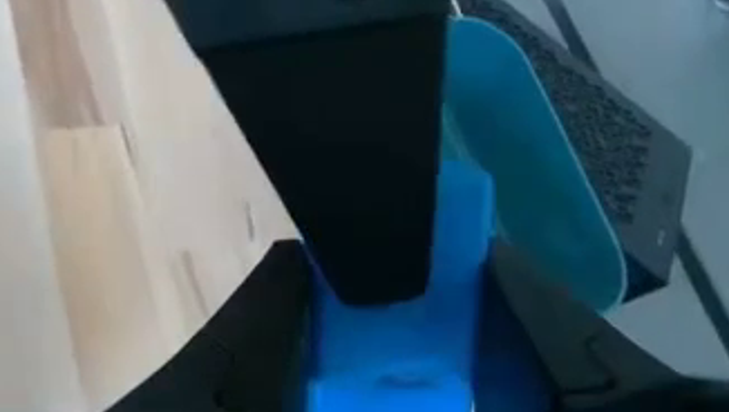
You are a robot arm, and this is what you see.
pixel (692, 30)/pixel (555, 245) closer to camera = pixel (555, 245)
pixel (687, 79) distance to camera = 7.5 feet
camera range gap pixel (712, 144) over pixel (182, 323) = 6.2 feet
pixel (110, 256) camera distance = 1.0 feet
